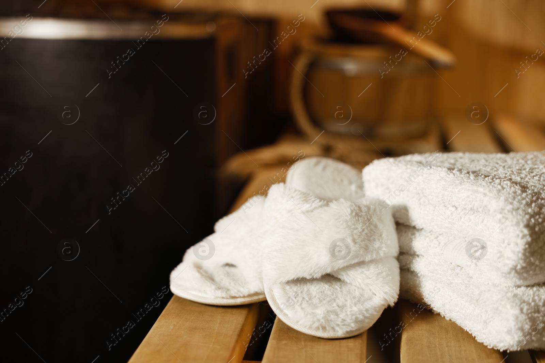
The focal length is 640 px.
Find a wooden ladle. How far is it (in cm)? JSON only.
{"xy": [387, 33], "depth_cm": 101.7}
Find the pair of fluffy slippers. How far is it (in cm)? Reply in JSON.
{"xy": [301, 254], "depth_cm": 57.5}
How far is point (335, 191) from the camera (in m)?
0.633
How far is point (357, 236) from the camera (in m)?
0.577
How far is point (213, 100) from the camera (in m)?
0.877
